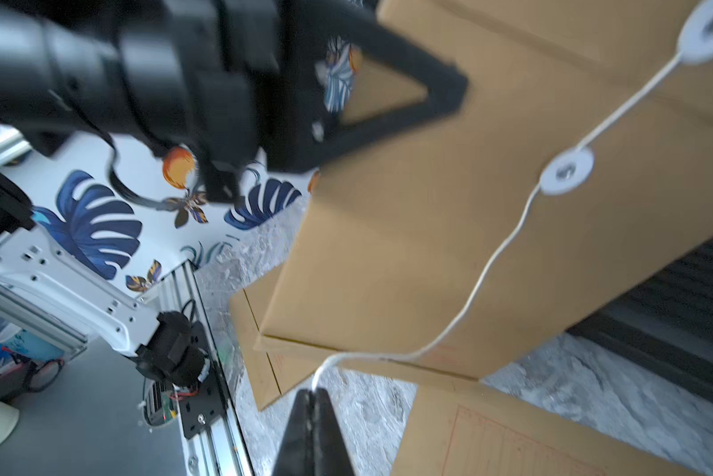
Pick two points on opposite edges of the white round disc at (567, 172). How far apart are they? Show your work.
Physical span ≈ 2.0 cm
Edge pixels: (556, 156), (577, 186)
Apparent span = √((577 − 556)² + (186 − 156)²) = 37 px
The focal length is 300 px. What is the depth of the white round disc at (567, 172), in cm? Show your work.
Distance = focal length × physical span ÷ apparent span = 300 × 2.0 ÷ 37 = 16.2 cm
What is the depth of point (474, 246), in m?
0.196
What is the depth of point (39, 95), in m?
0.116
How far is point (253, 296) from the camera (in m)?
0.617
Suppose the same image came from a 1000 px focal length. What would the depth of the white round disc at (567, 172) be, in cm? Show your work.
Distance = focal length × physical span ÷ apparent span = 1000 × 2.0 ÷ 37 = 54.1 cm
